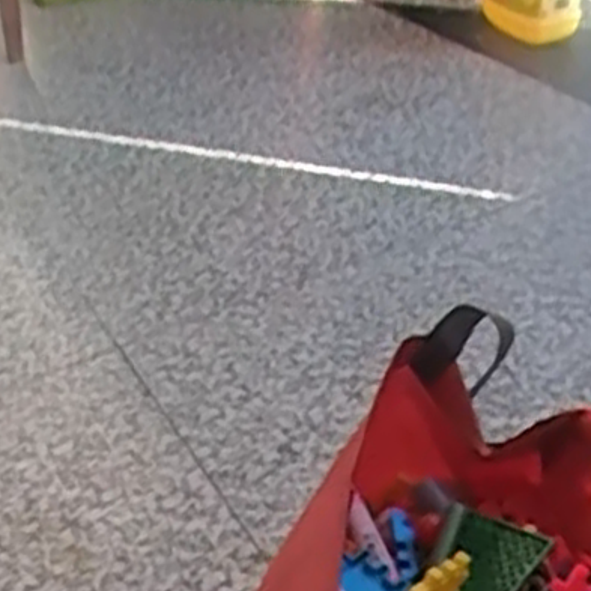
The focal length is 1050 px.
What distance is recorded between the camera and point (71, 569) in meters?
0.89

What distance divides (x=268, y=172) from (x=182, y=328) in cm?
34.5

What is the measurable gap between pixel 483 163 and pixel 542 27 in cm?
38.0

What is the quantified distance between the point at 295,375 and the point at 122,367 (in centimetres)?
19.0

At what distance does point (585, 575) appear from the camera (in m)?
0.59

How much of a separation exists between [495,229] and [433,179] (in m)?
0.15

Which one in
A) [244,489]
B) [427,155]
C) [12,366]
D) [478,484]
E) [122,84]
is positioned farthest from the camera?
[122,84]

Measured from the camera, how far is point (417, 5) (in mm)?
1911

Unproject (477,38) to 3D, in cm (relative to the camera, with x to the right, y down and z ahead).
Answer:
(31.0, -43.8, 179.2)

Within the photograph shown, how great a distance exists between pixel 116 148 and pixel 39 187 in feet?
0.47

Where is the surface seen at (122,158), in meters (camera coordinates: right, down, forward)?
(-0.247, -0.195, 1.487)

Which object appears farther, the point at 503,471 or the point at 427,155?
the point at 427,155

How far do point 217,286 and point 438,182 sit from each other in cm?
35.1

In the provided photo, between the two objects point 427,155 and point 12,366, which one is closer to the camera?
point 12,366

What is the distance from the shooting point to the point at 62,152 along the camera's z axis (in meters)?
1.54

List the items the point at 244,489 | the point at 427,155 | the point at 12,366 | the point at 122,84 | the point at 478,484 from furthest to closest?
the point at 122,84, the point at 427,155, the point at 12,366, the point at 244,489, the point at 478,484

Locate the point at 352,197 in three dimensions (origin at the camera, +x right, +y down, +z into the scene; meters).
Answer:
(0.073, -0.126, 1.356)

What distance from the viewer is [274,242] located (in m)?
1.28

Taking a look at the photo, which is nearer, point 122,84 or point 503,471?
point 503,471

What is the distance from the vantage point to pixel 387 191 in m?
1.36

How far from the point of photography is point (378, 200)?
4.405 feet

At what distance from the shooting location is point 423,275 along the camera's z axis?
1.20m

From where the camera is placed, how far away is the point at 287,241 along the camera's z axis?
128.2 centimetres
